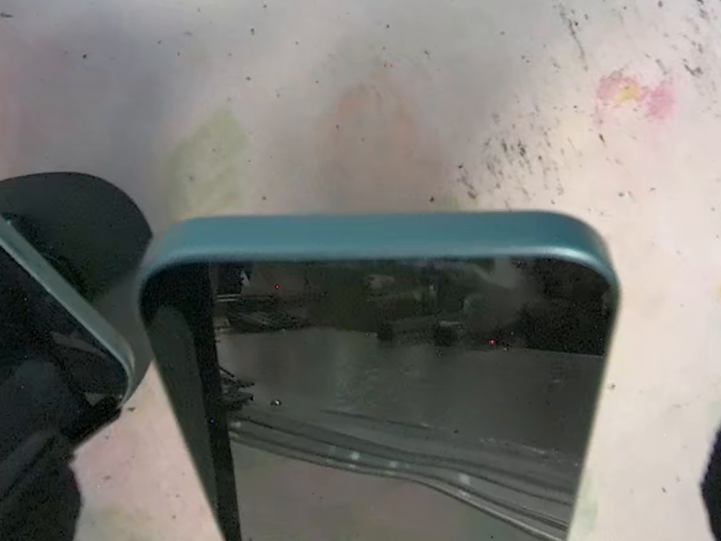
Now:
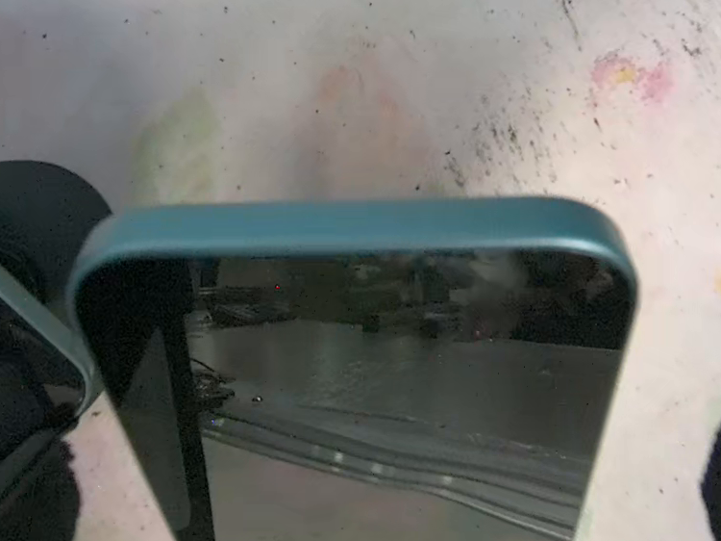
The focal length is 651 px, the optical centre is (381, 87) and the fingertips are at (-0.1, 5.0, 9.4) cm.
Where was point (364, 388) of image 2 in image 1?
[379, 394]
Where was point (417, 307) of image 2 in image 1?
[432, 316]
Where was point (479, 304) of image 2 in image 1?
[493, 313]
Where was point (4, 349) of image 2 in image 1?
[52, 346]
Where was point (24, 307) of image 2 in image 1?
[75, 307]
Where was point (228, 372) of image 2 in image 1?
[247, 376]
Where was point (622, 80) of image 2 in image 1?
[626, 98]
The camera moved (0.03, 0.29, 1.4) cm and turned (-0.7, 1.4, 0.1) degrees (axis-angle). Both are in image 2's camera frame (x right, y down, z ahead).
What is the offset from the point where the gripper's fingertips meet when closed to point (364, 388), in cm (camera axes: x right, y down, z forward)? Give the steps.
Same point in image 1: (379, 394)
Lens distortion: small, but non-square pixels can throw off triangulation
Depth ~ 9.3 cm
Right of the camera ~ -0.2 cm
Down from the camera ~ 4.0 cm
From the fingertips = (right, down, depth) - fingertips = (-0.2, 4.0, 9.3) - (-0.1, 5.0, 9.4) = (-0.1, -1.0, -0.1) cm
Would the fingertips close on that exact spot? yes
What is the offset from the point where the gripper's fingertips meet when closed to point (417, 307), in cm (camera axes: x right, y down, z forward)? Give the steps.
Same point in image 1: (432, 316)
Lens distortion: small, but non-square pixels can throw off triangulation
Depth ~ 8.1 cm
Right of the camera ~ 0.4 cm
Down from the camera ~ 2.5 cm
From the fingertips = (right, down, depth) - fingertips = (0.4, 2.5, 8.1) - (-0.1, 5.0, 9.4) = (0.5, -2.5, -1.3) cm
Would the fingertips close on that exact spot? no
